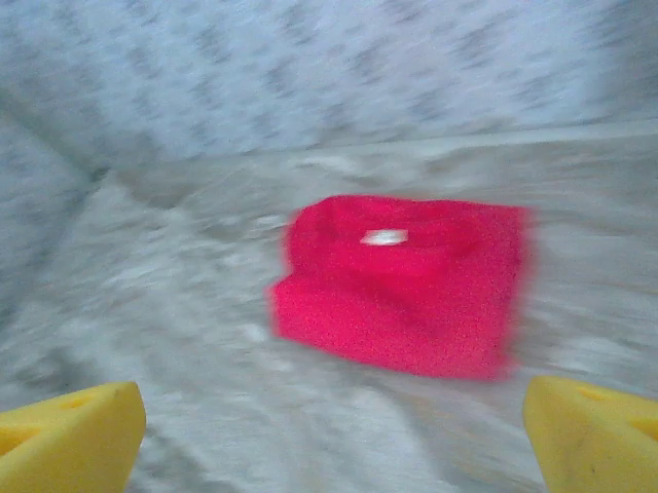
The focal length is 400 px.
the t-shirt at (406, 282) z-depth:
36.8 centimeters
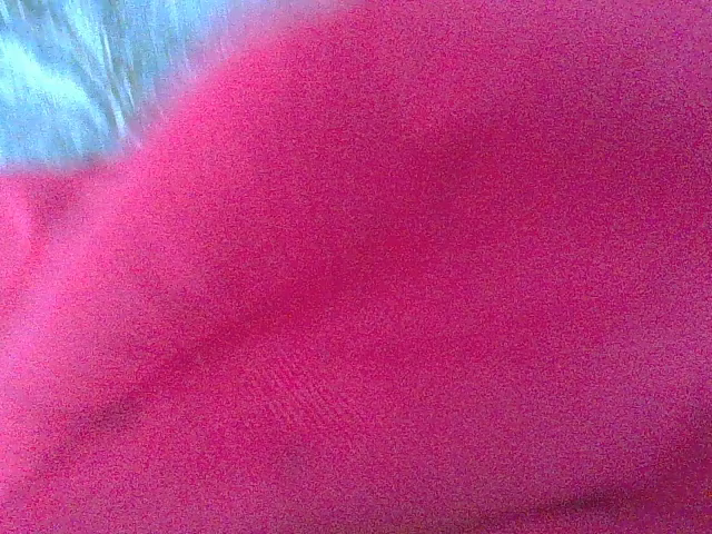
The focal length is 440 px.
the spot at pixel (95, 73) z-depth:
16.4 centimeters
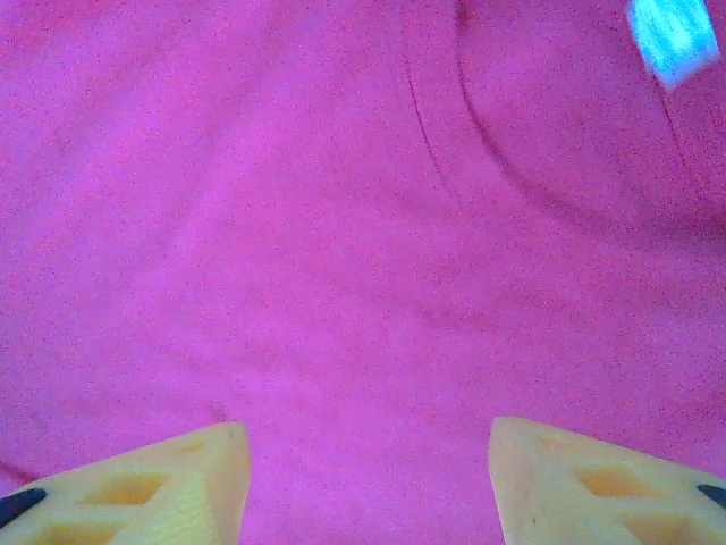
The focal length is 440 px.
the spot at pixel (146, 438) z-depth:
30.9 centimeters
